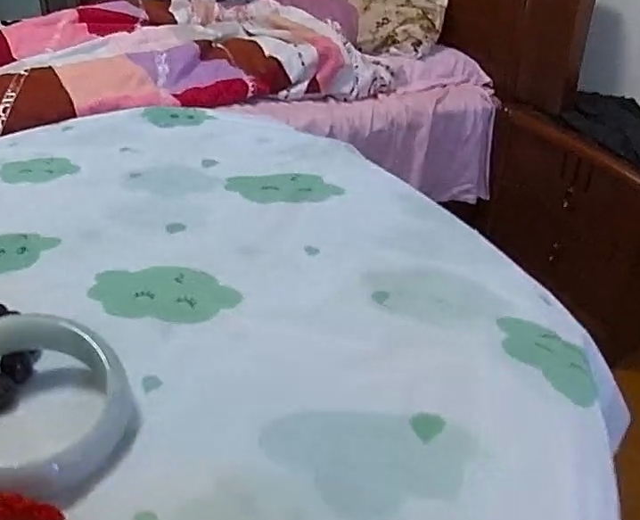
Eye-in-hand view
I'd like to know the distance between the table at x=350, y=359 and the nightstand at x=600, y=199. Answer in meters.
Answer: approx. 1.190 meters
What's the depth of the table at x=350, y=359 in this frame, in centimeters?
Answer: approx. 20.1 centimeters
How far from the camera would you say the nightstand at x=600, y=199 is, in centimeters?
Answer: approx. 117.0 centimeters
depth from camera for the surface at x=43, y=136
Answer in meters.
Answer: approx. 0.420 meters
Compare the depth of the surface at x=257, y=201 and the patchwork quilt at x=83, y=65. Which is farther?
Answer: the patchwork quilt at x=83, y=65
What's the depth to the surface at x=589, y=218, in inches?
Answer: approx. 47.5 inches
